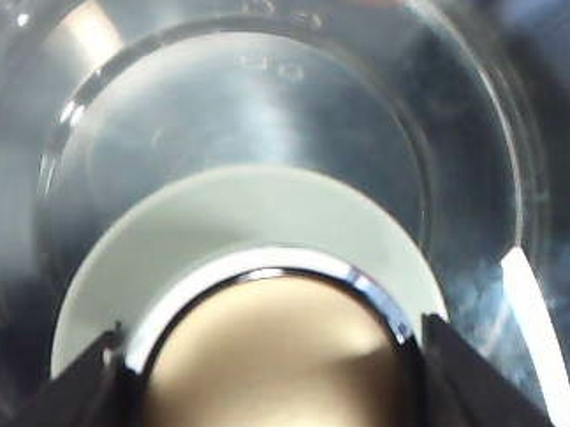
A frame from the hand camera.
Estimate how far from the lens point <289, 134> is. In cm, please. 26.5cm
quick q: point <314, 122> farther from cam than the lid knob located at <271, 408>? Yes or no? yes
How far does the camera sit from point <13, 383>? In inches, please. 9.9in
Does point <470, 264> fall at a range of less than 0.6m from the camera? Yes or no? yes
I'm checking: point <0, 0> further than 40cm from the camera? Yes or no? no
